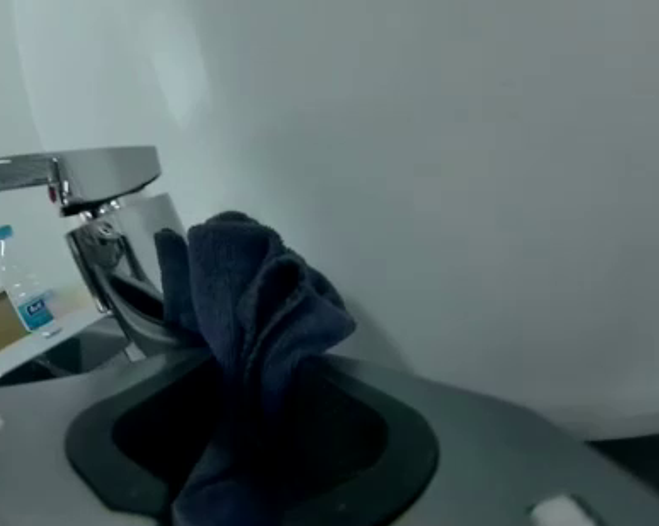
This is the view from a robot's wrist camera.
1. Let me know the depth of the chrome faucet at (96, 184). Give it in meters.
0.066 meters
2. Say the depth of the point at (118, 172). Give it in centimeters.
7.2 centimeters
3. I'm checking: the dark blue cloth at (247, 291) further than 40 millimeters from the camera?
yes
